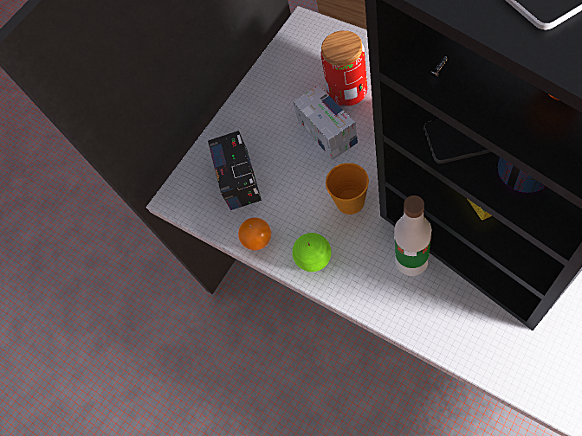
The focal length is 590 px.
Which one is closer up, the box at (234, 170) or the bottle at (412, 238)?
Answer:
bottle
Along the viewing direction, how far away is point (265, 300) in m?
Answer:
1.738
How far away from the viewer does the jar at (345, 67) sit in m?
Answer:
1.142
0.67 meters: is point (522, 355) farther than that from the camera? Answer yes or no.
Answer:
yes
